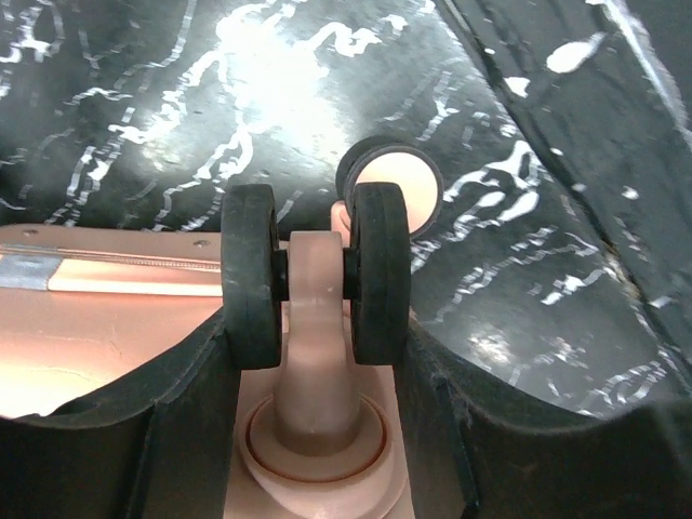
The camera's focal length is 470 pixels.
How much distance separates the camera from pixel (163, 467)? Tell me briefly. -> Roughly 66 millimetres.
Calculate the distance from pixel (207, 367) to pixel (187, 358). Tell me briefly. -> Close to 7 millimetres.
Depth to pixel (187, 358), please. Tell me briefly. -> Around 99 millimetres.
